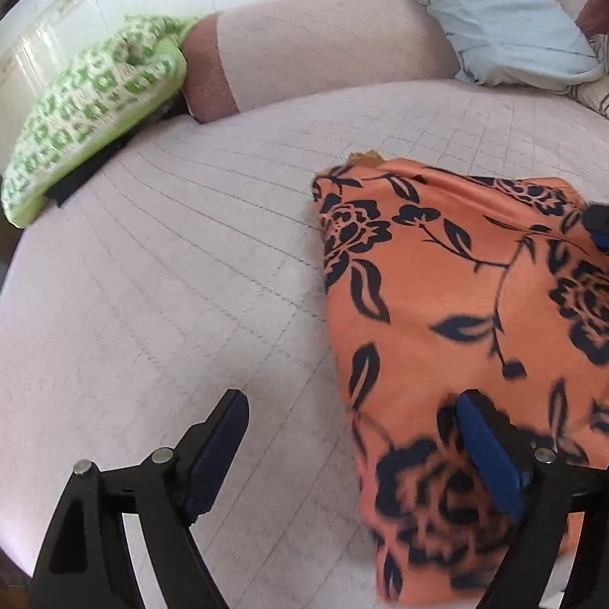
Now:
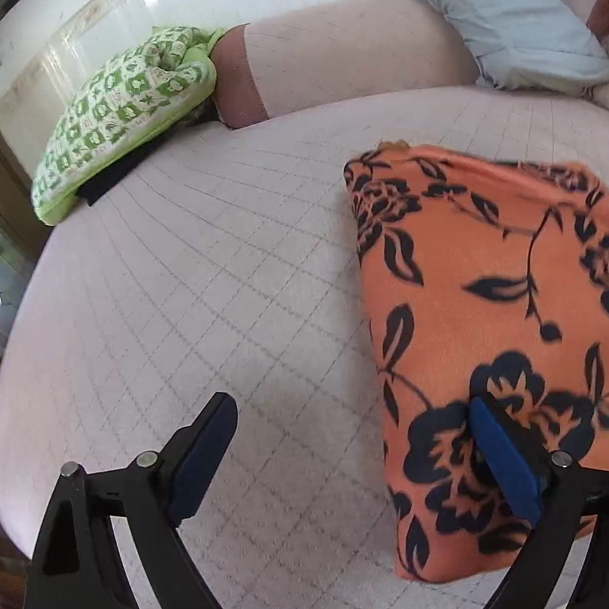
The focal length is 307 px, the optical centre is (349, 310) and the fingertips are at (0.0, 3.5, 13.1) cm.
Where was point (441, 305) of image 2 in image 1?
[407, 345]
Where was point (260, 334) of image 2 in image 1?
[229, 359]
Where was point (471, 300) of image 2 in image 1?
[436, 340]
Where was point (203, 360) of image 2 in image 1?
[176, 382]
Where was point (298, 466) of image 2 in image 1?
[272, 493]
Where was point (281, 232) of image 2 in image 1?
[247, 246]
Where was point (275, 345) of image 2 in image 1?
[244, 371]
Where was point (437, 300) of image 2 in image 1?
[403, 340]
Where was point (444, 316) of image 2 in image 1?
[410, 356]
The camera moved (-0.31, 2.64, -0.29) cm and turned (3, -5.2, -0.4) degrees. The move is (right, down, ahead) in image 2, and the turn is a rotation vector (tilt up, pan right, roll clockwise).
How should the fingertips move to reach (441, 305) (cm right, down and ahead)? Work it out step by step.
Match in image 1: (407, 345)
Lens distortion: small
With the camera's turn undone = (407, 345) rotated by (-3, 5.2, 0.4) degrees = (437, 363)
Disparity in y = 363 - 305 = 58 px
Pixels from centre = 363 - 310 = 53 px
Depth = (focal length × move down - pixels from centre × move ahead) / disparity = (307 × 2.64 - 53 × (-0.29)) / 58 = (810.48 - (-15.37)) / 58 = 825.85 / 58 = 14.2 cm
Right of the camera = (x - centre x) × depth / focal length = (441 - 349) × 14.2 / 307 = 4.3 cm
Down from the camera = (y - centre y) × depth / focal length = (305 - 310) × 14.2 / 307 = -0.2 cm
From the fingertips = (right, down, depth) - fingertips = (4.3, -0.2, 14.2) - (0.0, 3.5, 13.1) = (4.3, -3.7, 1.1) cm
Would the fingertips close on that exact spot? no
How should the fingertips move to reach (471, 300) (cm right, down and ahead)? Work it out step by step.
Match in image 1: (436, 340)
Lens distortion: small
With the camera's turn undone = (436, 340) rotated by (-3, 5.2, 0.4) degrees = (467, 358)
Disparity in y = 358 - 300 = 58 px
Pixels from centre = 358 - 310 = 48 px
Depth = (focal length × move down - pixels from centre × move ahead) / disparity = (307 × 2.64 - 48 × (-0.29)) / 58 = (810.48 - (-13.92)) / 58 = 824.4 / 58 = 14.2 cm
Right of the camera ≈ 6.0 cm
Down from the camera ≈ -0.5 cm
From the fingertips = (right, down, depth) - fingertips = (6.0, -0.5, 14.2) - (0.0, 3.5, 13.1) = (6.0, -4.0, 1.1) cm
Would the fingertips close on that exact spot? no
